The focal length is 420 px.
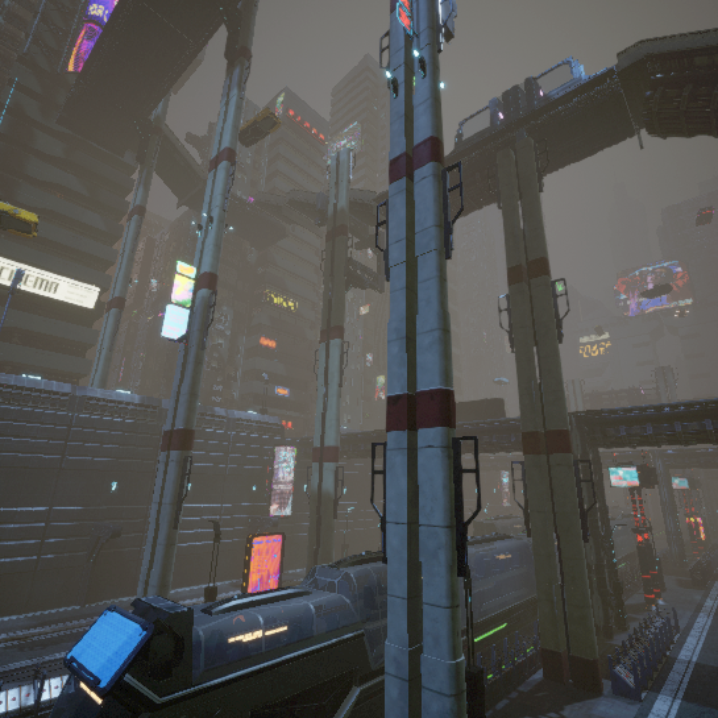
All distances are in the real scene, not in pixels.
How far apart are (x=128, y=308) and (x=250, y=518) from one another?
47.7 metres

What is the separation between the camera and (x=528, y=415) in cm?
2040

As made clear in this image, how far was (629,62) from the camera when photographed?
22544 mm

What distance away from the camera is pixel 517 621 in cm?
2089

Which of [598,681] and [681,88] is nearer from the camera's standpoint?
[598,681]

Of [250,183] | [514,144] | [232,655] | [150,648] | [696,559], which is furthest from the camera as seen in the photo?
[250,183]

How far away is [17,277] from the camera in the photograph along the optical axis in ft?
95.8

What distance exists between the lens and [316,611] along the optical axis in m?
27.2

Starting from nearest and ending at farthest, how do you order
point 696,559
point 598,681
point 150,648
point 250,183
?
point 150,648
point 598,681
point 696,559
point 250,183

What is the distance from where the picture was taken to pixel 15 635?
74.8ft

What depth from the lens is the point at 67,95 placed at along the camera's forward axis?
40012 millimetres

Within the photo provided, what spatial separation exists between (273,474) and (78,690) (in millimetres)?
24188

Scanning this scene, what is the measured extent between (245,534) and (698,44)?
1760 inches

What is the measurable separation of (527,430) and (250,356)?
41.0 metres

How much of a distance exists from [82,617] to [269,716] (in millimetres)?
21384

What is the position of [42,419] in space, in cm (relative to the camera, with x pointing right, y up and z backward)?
(-2053, -388, -2845)

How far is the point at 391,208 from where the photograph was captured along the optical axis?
49.1ft

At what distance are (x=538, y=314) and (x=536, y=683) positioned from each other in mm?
16180

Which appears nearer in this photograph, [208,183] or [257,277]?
[208,183]

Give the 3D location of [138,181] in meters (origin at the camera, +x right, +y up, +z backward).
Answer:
(-20.62, 16.82, -40.07)

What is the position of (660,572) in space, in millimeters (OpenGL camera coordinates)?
(24358, -17133, -33508)

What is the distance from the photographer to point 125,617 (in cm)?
1020

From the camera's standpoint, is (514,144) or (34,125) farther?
(34,125)
